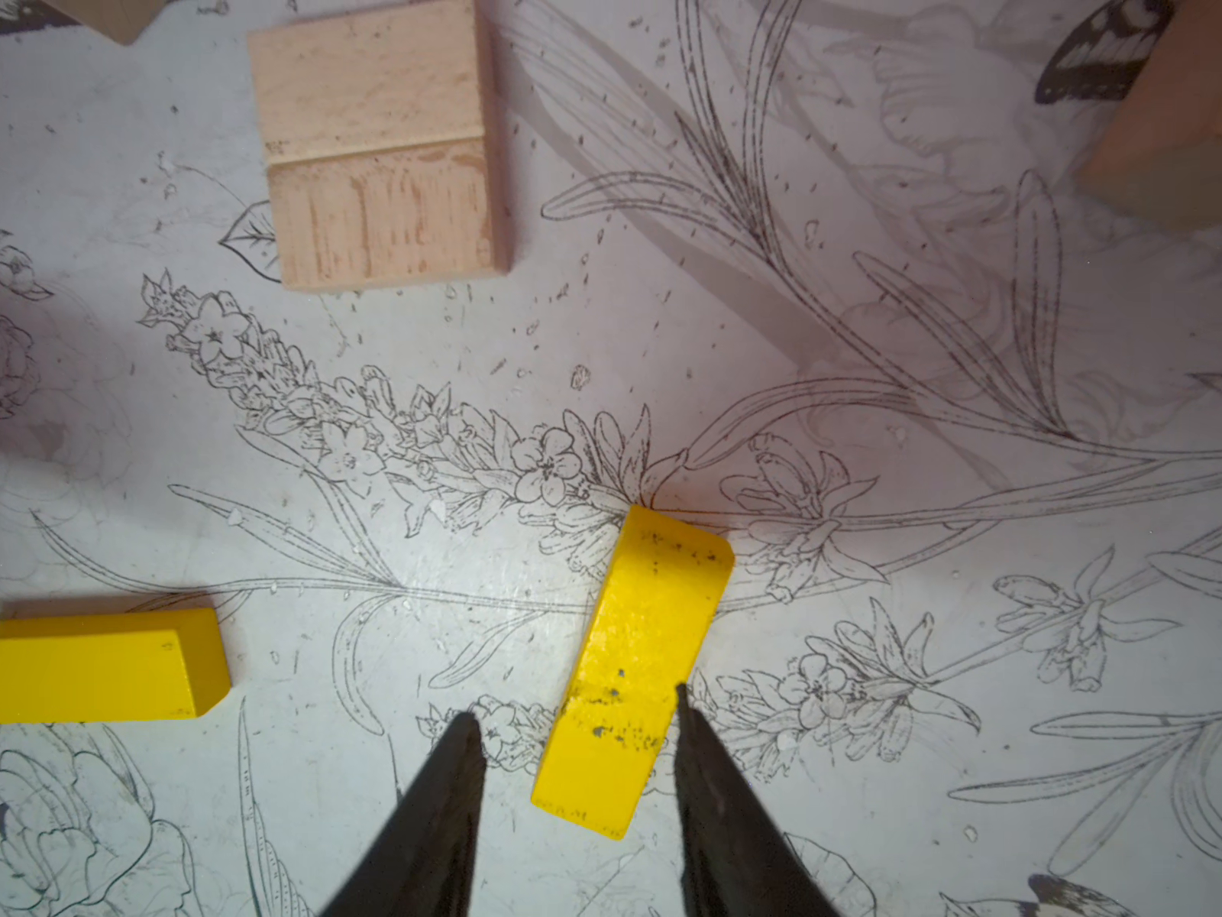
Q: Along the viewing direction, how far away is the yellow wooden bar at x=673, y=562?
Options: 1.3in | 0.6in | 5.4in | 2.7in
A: 5.4in
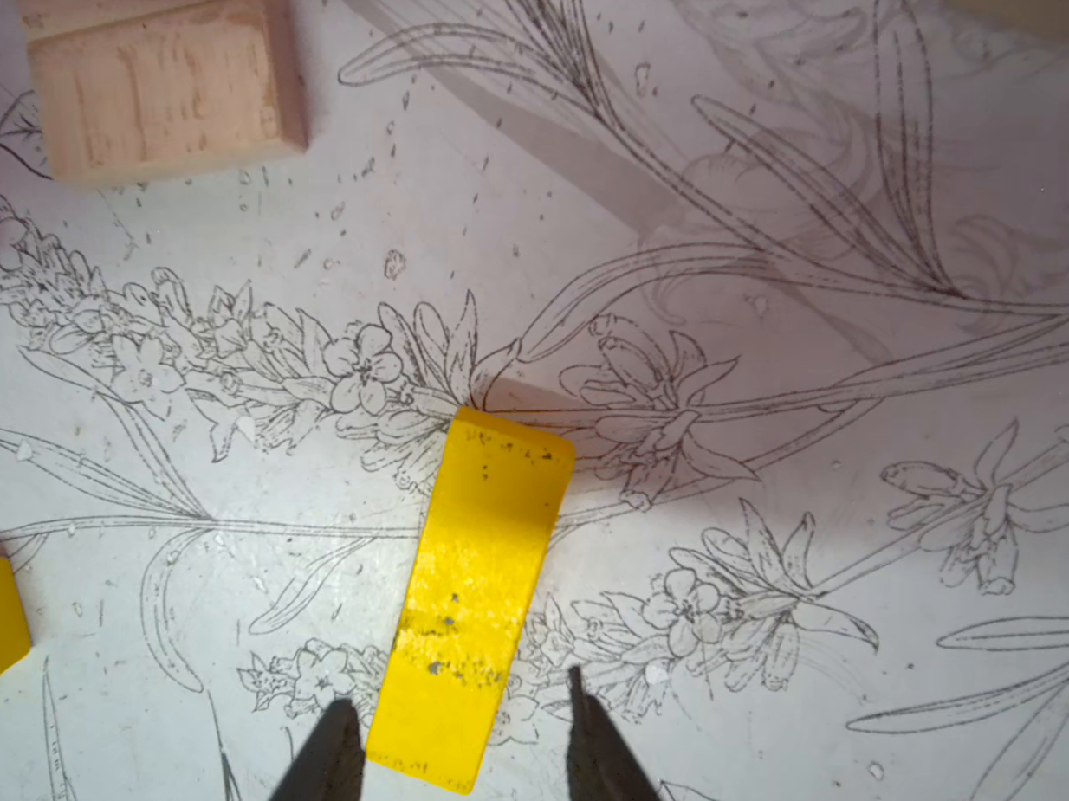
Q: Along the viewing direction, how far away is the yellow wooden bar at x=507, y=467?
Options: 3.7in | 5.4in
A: 5.4in
